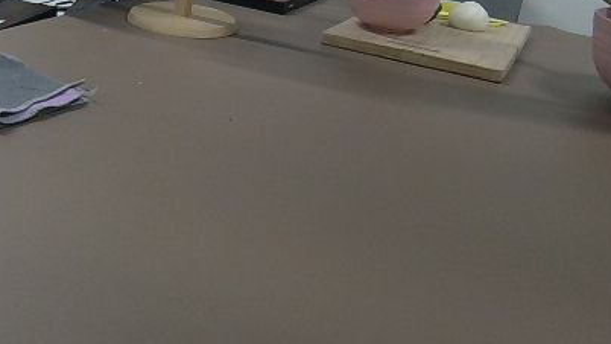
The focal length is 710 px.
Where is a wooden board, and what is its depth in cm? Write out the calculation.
Position in the image: (487, 54)
Edges: (328, 45), (518, 53)
Size in the image = √((518 − 328)² + (53 − 45)²) = 190 px
True size ≈ 25.4 cm
Distance = focal length × true size ÷ size in the image = 710 × 25.4 ÷ 190 = 94.9 cm
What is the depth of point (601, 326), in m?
0.407
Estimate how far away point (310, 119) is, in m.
0.671
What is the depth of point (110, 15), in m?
0.952
